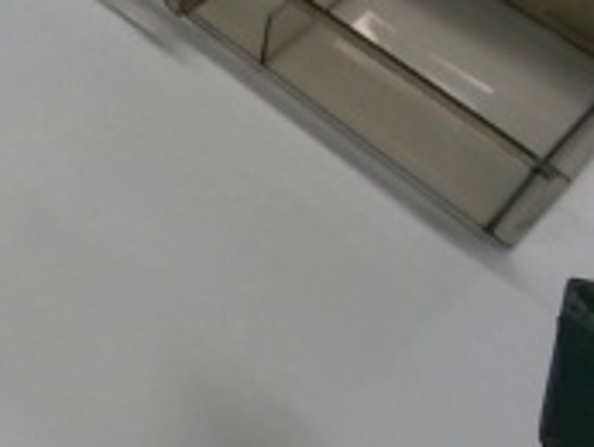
The distance between the camera and point (x=461, y=46) comes out to 22.1 cm.
The z-distance from the camera to point (x=437, y=32) is 22.2 cm.
As the crow flies, point (x=509, y=87) to point (x=437, y=32) is 2.5 cm.
In the depth comparison of point (x=221, y=266) and point (x=509, y=87), the closer one is point (x=221, y=266).
